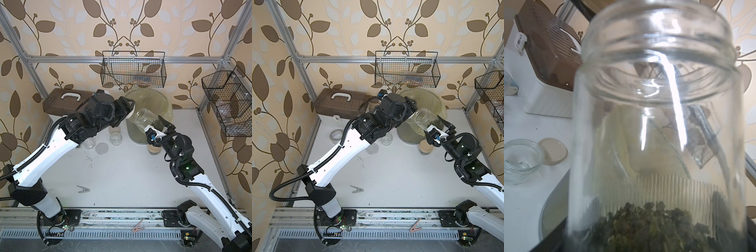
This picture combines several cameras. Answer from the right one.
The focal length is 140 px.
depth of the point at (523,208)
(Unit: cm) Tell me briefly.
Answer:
The point at (523,208) sits 35.5 centimetres from the camera.
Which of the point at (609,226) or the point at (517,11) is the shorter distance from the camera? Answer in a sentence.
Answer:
Between the point at (517,11) and the point at (609,226), the nearer to the camera turns out to be the point at (609,226).
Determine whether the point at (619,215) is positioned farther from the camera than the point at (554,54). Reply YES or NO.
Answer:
NO
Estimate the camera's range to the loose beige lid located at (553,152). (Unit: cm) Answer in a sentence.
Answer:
The distance from the camera to the loose beige lid located at (553,152) is 48.5 centimetres.
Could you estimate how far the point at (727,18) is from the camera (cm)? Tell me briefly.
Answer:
The point at (727,18) sits 42.3 centimetres from the camera.
